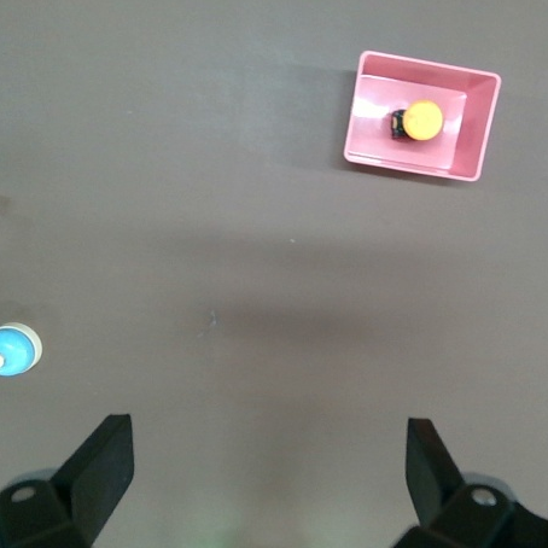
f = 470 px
Operator: For alignment with the yellow button near (424,118), what lateral step should the arm take?
Robot: 13.2 centimeters to the right
Operator: how far is the yellow button near (424,118) in front of gripper along the direction its pointing
Robot: 31.7 centimeters
Operator: Looking through the wrist camera, do I go up or down to face the yellow button near (424,118) head-on?
Robot: Up
